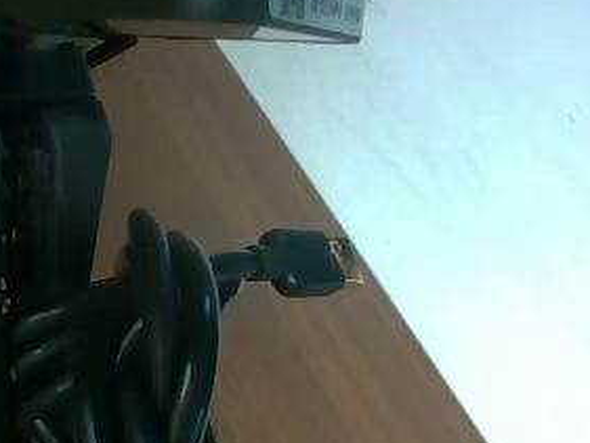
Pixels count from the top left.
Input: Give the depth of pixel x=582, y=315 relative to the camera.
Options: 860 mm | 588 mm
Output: 588 mm
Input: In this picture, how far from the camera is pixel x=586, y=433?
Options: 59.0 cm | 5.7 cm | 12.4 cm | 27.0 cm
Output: 59.0 cm
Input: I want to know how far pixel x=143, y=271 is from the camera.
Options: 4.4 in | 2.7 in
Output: 4.4 in
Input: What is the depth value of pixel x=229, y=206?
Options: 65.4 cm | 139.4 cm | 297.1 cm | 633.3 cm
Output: 65.4 cm
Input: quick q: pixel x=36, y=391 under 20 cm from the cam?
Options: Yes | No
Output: Yes
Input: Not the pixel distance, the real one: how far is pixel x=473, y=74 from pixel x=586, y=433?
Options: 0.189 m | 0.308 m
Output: 0.308 m
